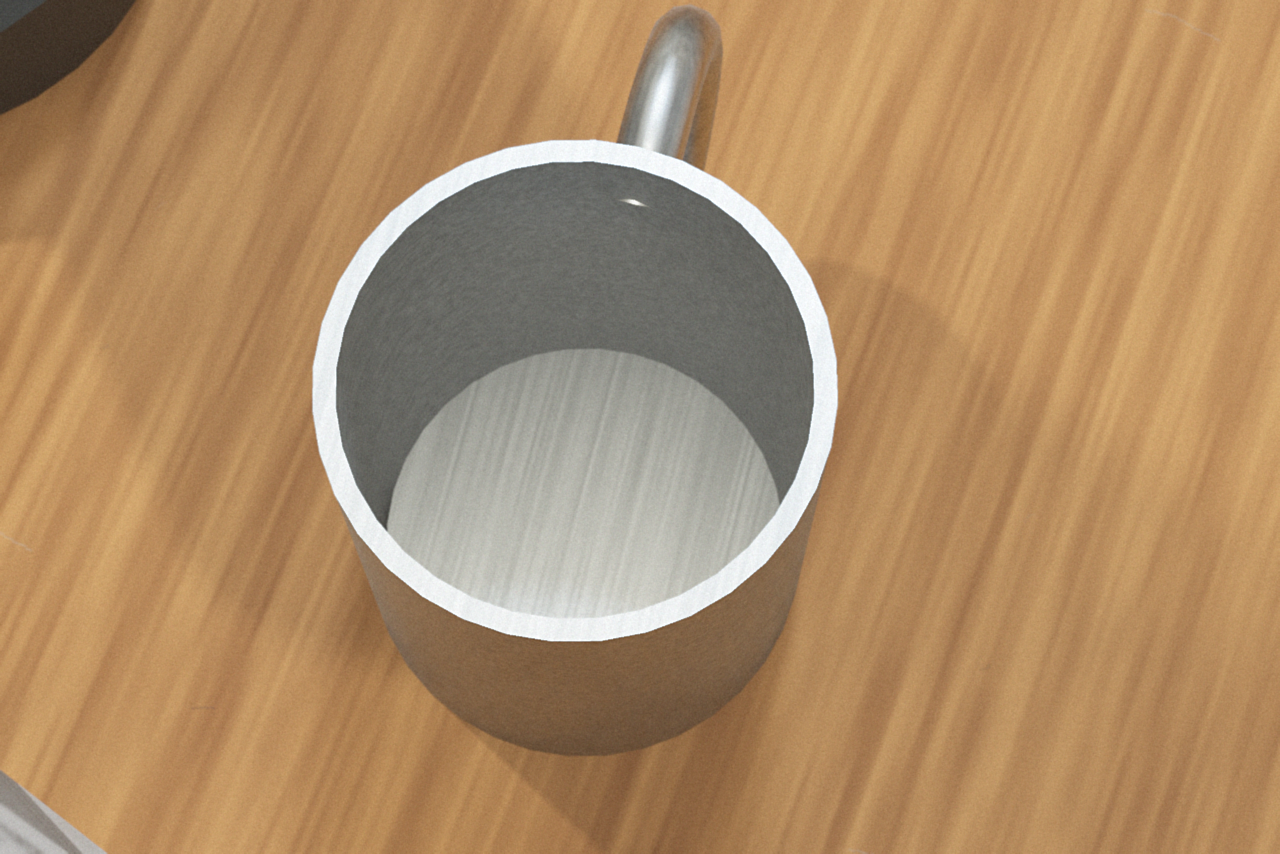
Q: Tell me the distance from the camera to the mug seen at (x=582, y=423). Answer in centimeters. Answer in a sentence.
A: Seen from the camera, the mug seen at (x=582, y=423) lies at a depth of 46.5 cm.
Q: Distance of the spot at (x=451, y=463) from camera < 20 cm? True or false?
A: false
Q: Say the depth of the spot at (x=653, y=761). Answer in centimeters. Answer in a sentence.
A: The range from the camera to the spot at (x=653, y=761) is 45.3 cm.
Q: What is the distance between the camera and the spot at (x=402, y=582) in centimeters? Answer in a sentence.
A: The spot at (x=402, y=582) is at a depth of 37.4 cm.
